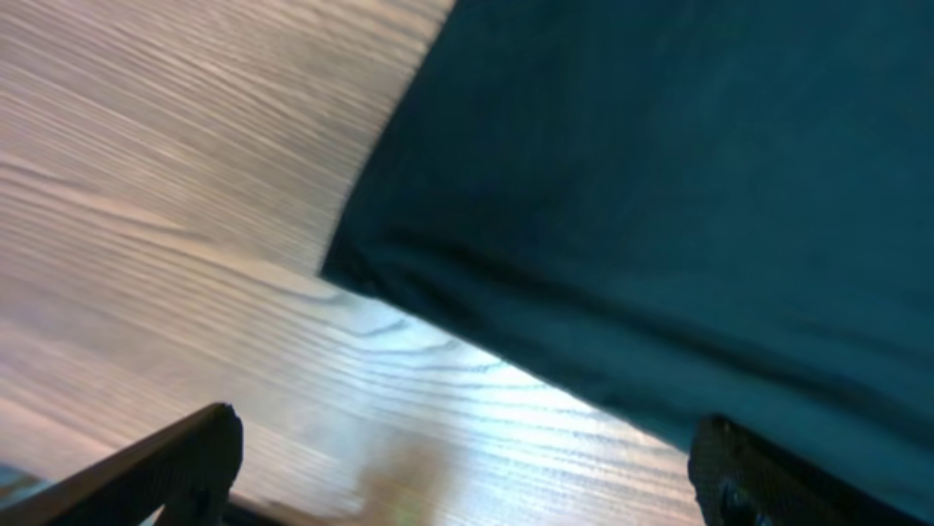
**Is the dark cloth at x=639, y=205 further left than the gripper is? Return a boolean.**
False

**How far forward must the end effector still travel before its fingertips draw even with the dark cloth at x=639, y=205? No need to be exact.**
15 centimetres.

